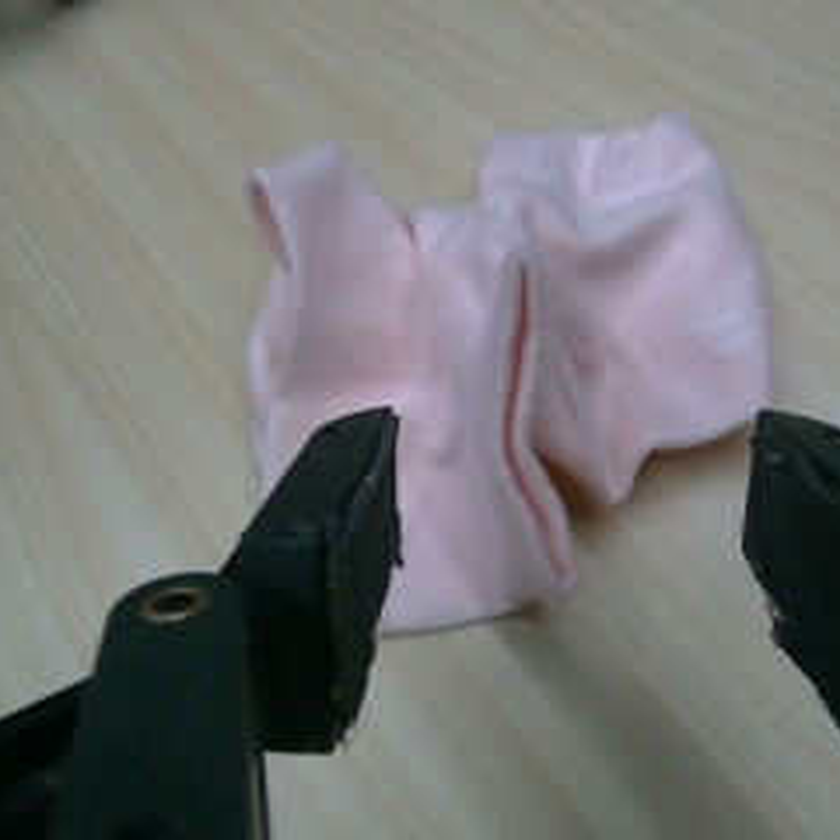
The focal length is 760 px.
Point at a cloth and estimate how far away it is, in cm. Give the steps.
Location: (603, 306)
Endpoints: (255, 399), (764, 353)
Size in the image = sqrt((764 - 255)**2 + (399 - 353)**2) = 511 px
Actual size ~ 11.9 cm
Distance = focal length * actual size / size in the image = 760 * 11.9 / 511 = 17.7 cm
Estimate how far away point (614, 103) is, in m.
0.224
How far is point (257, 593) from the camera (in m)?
0.069
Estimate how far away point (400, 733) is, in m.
0.147
